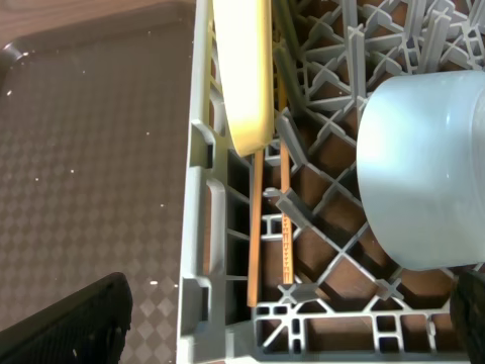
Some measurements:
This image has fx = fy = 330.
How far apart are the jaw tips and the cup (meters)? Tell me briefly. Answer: Approximately 0.091 m.
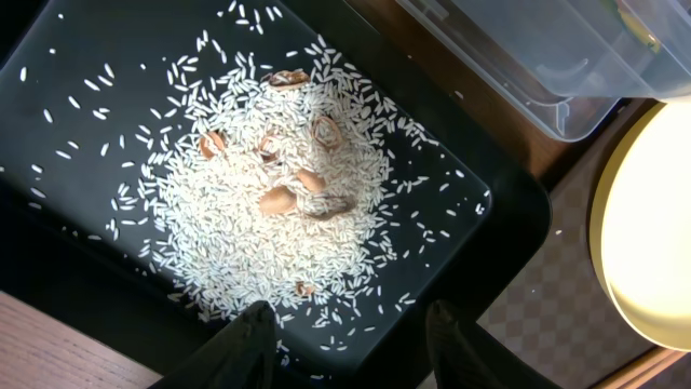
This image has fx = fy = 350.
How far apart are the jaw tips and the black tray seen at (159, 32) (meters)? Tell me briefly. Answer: Approximately 0.163 m.
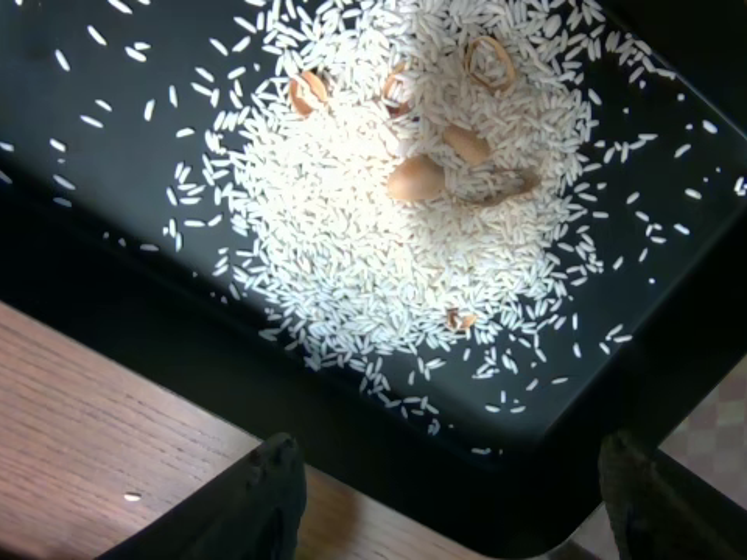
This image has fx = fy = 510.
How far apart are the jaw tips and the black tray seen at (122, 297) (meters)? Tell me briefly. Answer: Approximately 0.136 m.
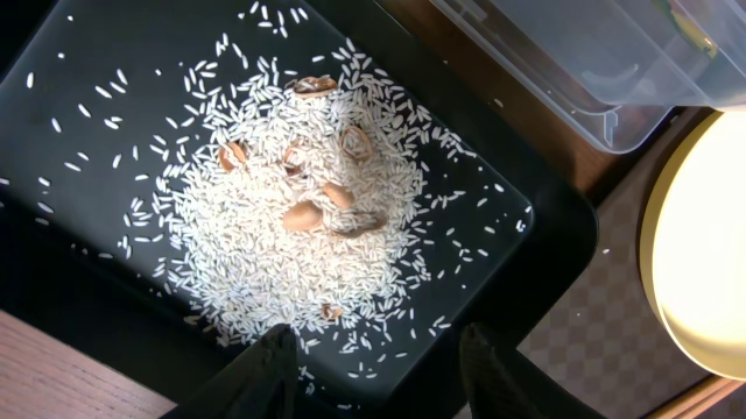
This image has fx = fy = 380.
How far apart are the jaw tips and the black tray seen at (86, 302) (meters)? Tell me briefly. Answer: Approximately 0.152 m.
